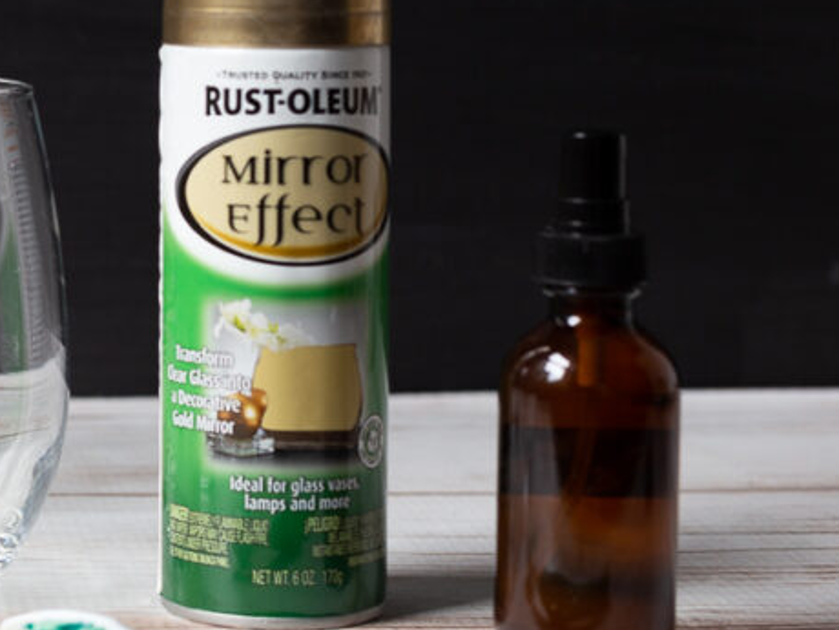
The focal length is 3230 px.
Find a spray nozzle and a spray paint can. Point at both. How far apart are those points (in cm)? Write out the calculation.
Spray nozzle: at (591, 218), depth ≈ 74.7 cm
Spray paint can: at (272, 252), depth ≈ 78.3 cm
Offset in the image plane ≈ 7.1 cm
Depth offset = 78.3 - 74.7 = 3.6 cm
Total distance = sqrt(offset in the image plane^2 + depth offset^2) = sqrt(7.1^2 + 3.6^2) = 8.0 cm
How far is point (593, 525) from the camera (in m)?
0.756
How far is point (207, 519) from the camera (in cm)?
80.0
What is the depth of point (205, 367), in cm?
79.3
